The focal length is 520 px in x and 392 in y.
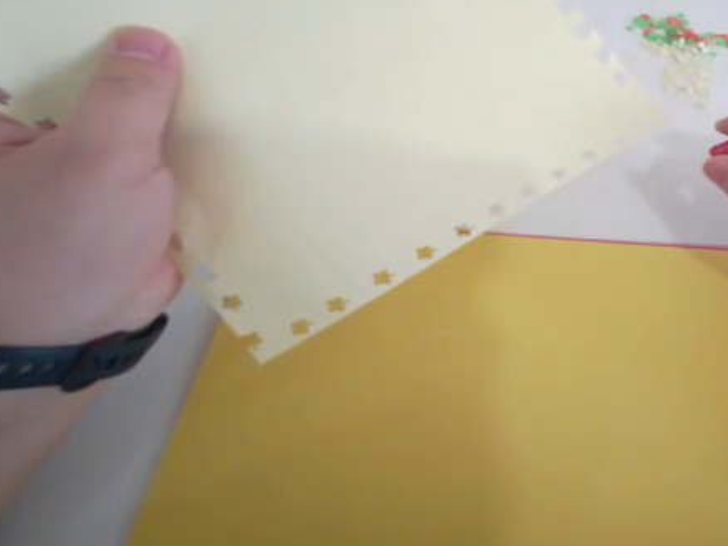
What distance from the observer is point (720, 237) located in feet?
0.853

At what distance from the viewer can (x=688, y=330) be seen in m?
0.247

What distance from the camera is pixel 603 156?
0.684 feet

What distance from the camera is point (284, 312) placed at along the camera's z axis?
0.217 metres

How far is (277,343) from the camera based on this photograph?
0.721ft

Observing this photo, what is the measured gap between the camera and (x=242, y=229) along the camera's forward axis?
21.6cm

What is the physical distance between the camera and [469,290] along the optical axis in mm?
278

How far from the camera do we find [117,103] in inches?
7.44
